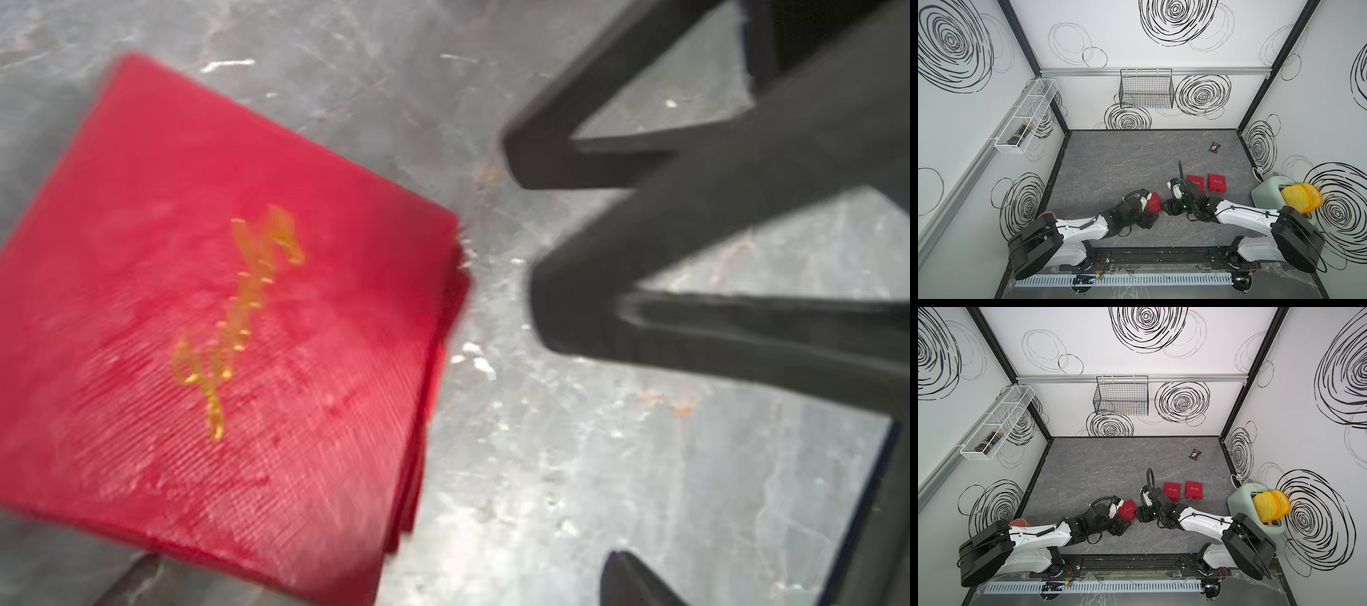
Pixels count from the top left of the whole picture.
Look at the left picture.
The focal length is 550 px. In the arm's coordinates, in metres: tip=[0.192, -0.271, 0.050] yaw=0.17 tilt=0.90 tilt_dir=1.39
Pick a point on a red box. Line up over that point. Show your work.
Red box: at (191, 349)
Where the gripper would land: (369, 565)
Gap right in the image ≈ -0.035 m
Gap up in the image ≈ 0.035 m
Image right, in the arm's axes = (cos(yaw), sin(yaw)) = (cos(0.17), sin(0.17)) = (0.986, 0.169)
Image up, in the arm's axes = (-sin(yaw), cos(yaw)) = (-0.169, 0.986)
Move = gap right × image right + gap up × image up = -0.035 × (0.986, 0.169) + 0.035 × (-0.169, 0.986) = (-0.040, 0.029) m
New position = tip + move = (0.192, -0.271) + (-0.040, 0.029) = (0.152, -0.242) m
Length of the move = √((-0.040)² + 0.029²) = 0.049 m
Already lined up (within 0.02 m)? 0.049 ≥ 0.02, so no
